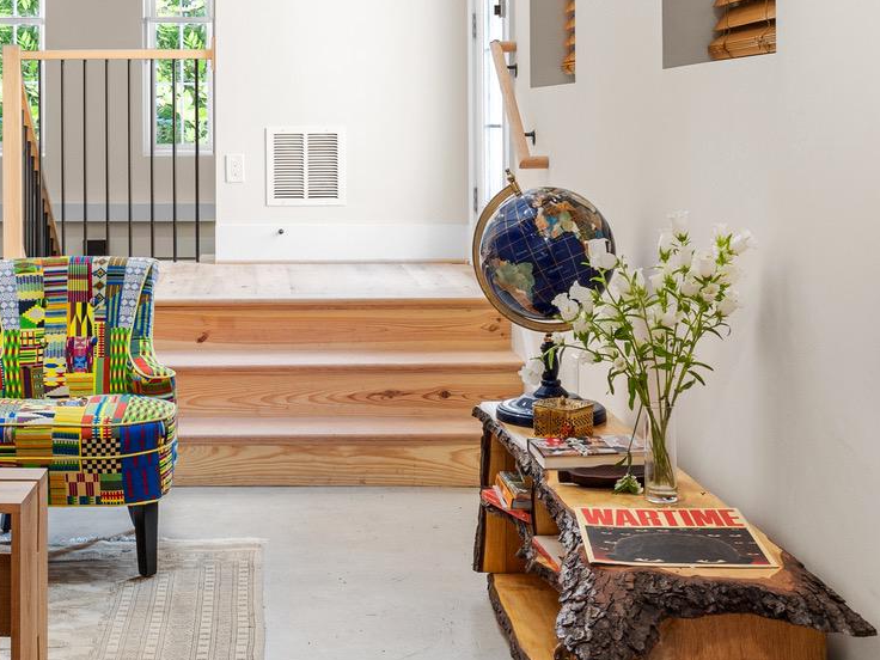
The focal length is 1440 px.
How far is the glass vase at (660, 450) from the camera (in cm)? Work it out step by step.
Opposite edges: (661, 412), (660, 504)
Real size ≈ 17.3 cm
Size in pixels = √((661 − 660)² + (504 − 412)²) = 92 px
Depth = focal length × real size ÷ size in pixels = 1440 × 17.3 ÷ 92 = 270.8 cm
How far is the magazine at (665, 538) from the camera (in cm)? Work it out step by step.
Opposite edges: (582, 537), (766, 542)
Real size ≈ 31.5 cm
Size in pixels = √((766 − 582)² + (542 − 537)²) = 184 px
Depth = focal length × real size ÷ size in pixels = 1440 × 31.5 ÷ 184 = 246.5 cm
